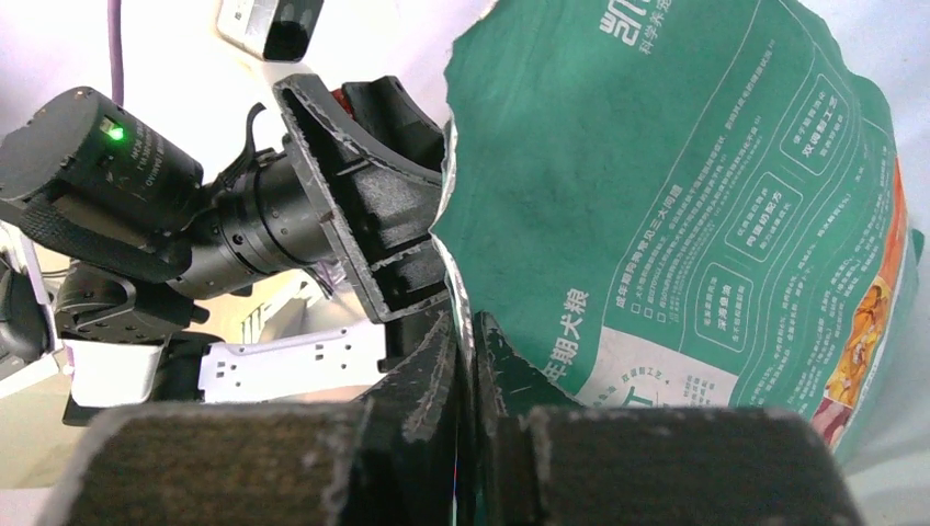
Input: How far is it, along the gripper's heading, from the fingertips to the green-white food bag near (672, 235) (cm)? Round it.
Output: Approximately 3 centimeters
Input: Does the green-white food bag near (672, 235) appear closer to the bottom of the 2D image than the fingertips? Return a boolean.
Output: False
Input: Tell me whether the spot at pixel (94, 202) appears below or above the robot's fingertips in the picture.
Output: Above
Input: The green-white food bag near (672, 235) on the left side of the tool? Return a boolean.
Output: False
